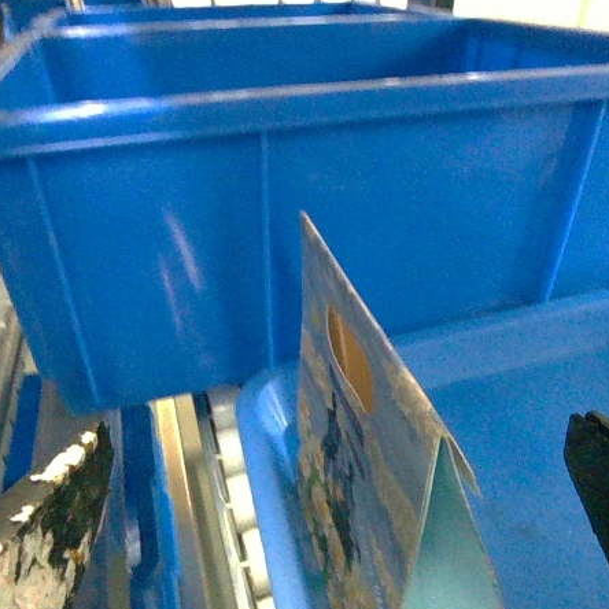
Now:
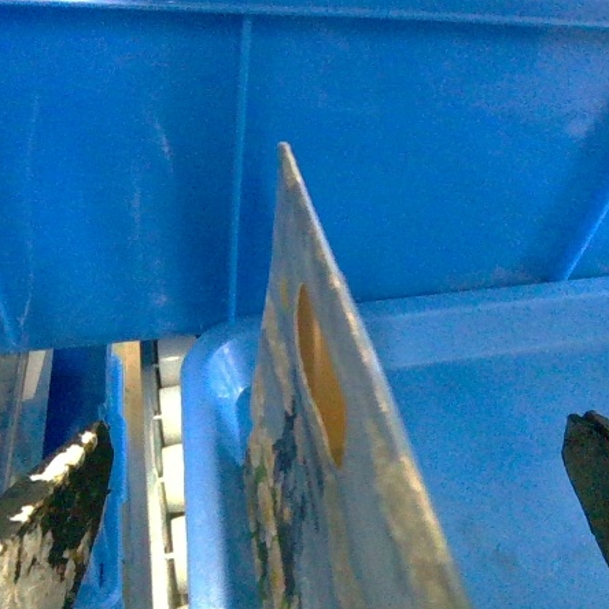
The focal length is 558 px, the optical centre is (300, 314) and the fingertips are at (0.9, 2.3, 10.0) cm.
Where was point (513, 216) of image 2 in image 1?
[491, 254]
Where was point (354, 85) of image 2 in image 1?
[349, 172]
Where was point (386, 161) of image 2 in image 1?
[380, 224]
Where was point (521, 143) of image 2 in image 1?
[486, 195]
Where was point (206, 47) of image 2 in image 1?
[236, 160]
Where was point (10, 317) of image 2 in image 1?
[95, 381]
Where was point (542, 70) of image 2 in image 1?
[493, 140]
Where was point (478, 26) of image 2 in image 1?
[438, 116]
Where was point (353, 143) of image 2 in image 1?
[353, 214]
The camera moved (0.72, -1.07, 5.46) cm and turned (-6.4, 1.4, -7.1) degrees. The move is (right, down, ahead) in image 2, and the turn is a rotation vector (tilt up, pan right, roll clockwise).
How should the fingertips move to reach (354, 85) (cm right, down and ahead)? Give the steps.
In image 1: (349, 172)
Lens distortion: small
Without the rotation = (349, 172) rotated by (6.4, -1.4, 7.1) degrees = (358, 111)
Disparity in y = 111 - 85 = 26 px
Pixels from centre = 111 - 314 = -203 px
Depth = (focal length * move down - pixels from centre * move ahead) / disparity = (558 * (-1.07) - (-203) * 5.46) / 26 = (-597.06 - (-1108.38)) / 26 = 511.32 / 26 = 19.7 cm
Right of the camera = (x - centre x) * depth / focal length = (354 - 300) * 19.7 / 558 = 1.9 cm
Down from the camera = (y - centre y) * depth / focal length = (85 - 314) * 19.7 / 558 = -8.1 cm
Offset = (right, down, depth) - fingertips = (1.9, -8.1, 19.7) - (0.9, 2.3, 10.0) = (1.0, -10.4, 9.7) cm
Between the fingers? no
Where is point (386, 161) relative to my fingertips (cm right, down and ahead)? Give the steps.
In image 1: (380, 224)
Lens distortion: small
Without the rotation = (380, 224) rotated by (6.4, -1.4, 7.1) degrees = (382, 169)
Disparity in y = 169 - 161 = 8 px, too small to triangulate
Depth by eye ≈ 23.4 cm
Right of the camera = (x - centre x) * depth / focal length = (386 - 300) * 23.4 / 558 = 3.6 cm
Down from the camera = (y - centre y) * depth / focal length = (161 - 314) * 23.4 / 558 = -6.4 cm
Offset = (right, down, depth) - fingertips = (3.6, -6.4, 23.4) - (0.9, 2.3, 10.0) = (2.7, -8.7, 13.4) cm
Between the fingers? no
